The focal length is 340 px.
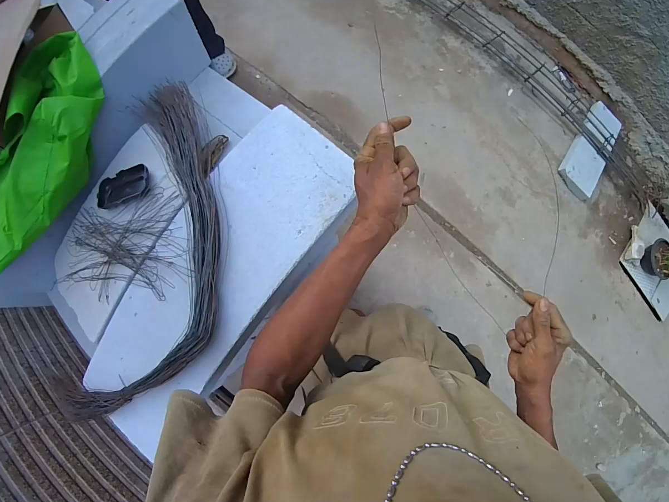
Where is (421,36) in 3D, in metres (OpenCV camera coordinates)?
(0.367, -1.091, 1.448)

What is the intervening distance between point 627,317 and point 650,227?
1.741ft

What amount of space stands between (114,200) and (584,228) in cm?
181.7

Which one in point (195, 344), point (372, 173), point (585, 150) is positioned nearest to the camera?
point (372, 173)

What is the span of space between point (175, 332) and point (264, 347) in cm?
19.1

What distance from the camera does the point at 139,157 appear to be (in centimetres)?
49.3

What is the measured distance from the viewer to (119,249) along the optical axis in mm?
471

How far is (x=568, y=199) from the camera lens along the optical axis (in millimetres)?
1356

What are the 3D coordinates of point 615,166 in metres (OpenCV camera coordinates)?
(1.482, -0.500, 1.354)

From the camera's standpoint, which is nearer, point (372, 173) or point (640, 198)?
point (372, 173)

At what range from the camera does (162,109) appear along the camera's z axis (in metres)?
0.500

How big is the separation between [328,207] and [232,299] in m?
0.187

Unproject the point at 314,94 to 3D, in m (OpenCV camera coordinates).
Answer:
(-0.123, -0.707, 1.449)

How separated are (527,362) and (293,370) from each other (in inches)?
10.31

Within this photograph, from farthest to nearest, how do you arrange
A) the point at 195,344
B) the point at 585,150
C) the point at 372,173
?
the point at 585,150 > the point at 195,344 > the point at 372,173

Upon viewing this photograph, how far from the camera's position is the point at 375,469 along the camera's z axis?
17.4 cm

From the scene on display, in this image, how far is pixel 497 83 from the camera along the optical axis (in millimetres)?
1427

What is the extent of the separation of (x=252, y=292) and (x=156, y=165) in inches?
10.35

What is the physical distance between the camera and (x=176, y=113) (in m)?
0.499

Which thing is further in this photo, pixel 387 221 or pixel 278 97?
pixel 278 97

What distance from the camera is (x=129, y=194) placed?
1.608ft

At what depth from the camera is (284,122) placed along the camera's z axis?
506 millimetres
